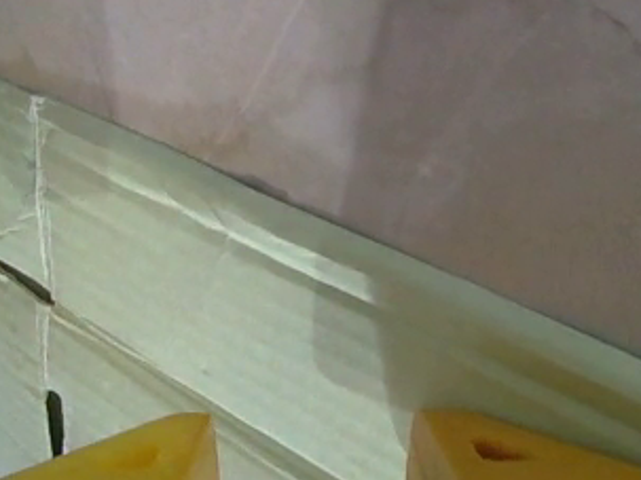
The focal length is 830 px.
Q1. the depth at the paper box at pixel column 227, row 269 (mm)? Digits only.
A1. 111

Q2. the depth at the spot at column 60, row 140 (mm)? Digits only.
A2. 127

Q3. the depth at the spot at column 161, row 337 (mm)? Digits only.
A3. 128

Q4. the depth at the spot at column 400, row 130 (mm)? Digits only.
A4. 84

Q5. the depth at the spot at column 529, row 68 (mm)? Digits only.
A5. 73

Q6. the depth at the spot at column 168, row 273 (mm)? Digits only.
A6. 121

